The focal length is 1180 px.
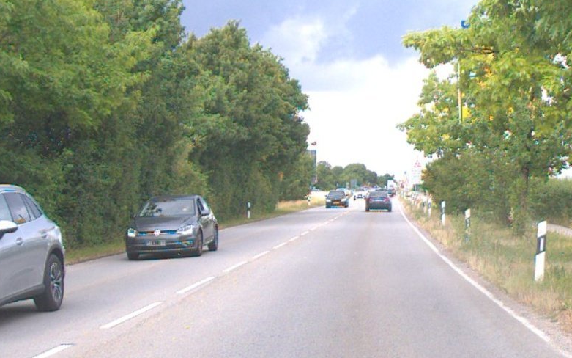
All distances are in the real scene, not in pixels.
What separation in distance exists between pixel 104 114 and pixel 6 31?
3223 millimetres

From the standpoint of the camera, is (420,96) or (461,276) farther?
(420,96)

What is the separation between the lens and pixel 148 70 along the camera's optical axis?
30883 millimetres

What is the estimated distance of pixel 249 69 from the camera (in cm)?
6014

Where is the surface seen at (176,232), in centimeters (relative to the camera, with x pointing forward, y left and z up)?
(2869, 263, -123)

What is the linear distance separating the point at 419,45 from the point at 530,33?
29.5 feet

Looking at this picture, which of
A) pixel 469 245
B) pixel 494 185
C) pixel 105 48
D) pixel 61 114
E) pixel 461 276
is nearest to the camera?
pixel 461 276

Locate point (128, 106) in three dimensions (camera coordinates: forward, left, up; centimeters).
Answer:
(3119, 410, 181)

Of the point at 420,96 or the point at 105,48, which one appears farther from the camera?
the point at 420,96

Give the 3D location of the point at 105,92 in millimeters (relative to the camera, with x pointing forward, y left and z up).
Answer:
(30194, 4548, 2072)

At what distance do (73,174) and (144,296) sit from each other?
602 inches

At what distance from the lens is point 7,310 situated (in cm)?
1539

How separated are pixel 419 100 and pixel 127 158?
22468 millimetres

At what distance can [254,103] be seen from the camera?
192 feet

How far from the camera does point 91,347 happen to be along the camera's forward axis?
11.3 meters

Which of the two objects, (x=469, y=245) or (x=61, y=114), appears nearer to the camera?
(x=469, y=245)

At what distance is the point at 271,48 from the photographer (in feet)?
230

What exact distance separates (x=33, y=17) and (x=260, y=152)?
43.5 metres

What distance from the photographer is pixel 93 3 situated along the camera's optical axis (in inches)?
1212

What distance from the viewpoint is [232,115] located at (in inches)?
2146

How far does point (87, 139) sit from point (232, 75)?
25.1 m

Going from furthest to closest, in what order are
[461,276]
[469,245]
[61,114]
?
1. [61,114]
2. [469,245]
3. [461,276]

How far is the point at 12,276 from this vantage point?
48.3 ft
